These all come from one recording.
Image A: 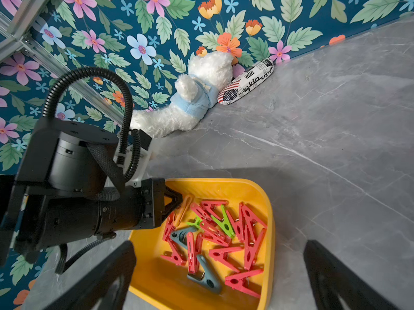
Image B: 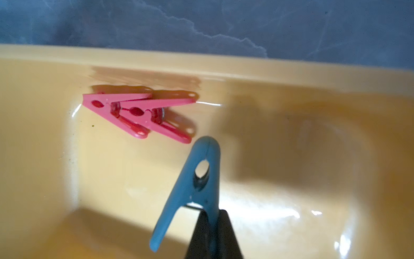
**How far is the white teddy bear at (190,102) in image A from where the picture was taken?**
about 0.405 m

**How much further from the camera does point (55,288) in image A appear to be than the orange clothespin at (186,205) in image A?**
about 0.118 m

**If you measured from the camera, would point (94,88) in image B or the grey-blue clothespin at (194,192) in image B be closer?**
the grey-blue clothespin at (194,192) in image B

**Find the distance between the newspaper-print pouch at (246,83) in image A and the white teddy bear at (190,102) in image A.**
about 0.144 m

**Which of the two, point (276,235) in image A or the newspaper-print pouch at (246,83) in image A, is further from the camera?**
the newspaper-print pouch at (246,83) in image A

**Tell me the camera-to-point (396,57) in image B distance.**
about 0.090 m

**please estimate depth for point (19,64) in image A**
about 0.559 m

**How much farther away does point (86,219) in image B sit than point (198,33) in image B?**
about 0.048 m

